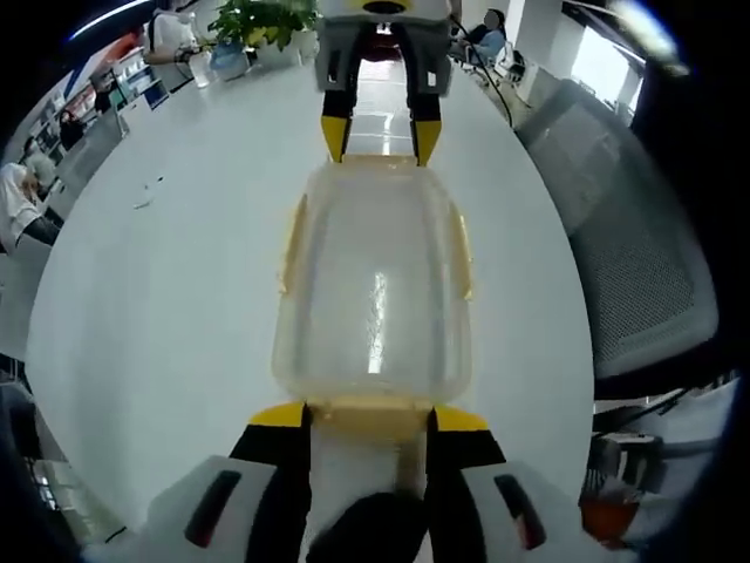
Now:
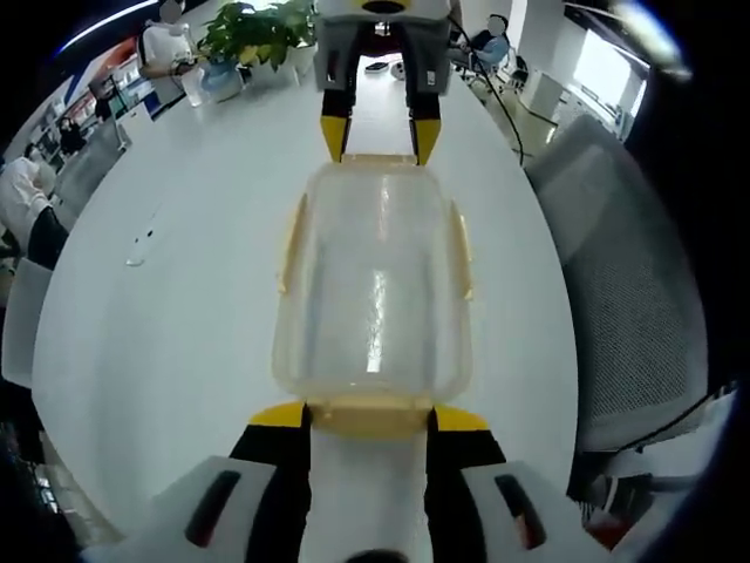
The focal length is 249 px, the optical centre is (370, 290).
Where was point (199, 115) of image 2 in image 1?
[205, 96]
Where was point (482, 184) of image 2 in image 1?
[473, 136]
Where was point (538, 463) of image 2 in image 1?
[560, 384]
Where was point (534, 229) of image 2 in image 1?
[525, 172]
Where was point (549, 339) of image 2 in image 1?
[549, 257]
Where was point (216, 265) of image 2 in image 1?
[225, 194]
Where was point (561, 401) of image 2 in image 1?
[573, 319]
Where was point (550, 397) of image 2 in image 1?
[560, 311]
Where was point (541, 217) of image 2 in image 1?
[531, 165]
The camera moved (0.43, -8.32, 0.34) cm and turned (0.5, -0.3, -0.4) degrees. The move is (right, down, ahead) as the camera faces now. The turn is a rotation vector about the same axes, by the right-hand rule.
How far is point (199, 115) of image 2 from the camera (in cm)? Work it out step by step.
Same point in image 1: (205, 96)
Lens distortion: too large to triangulate
Depth ~ 45.7 cm
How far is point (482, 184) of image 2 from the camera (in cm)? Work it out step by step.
Same point in image 1: (473, 136)
Lens distortion: too large to triangulate
Depth ~ 30.0 cm
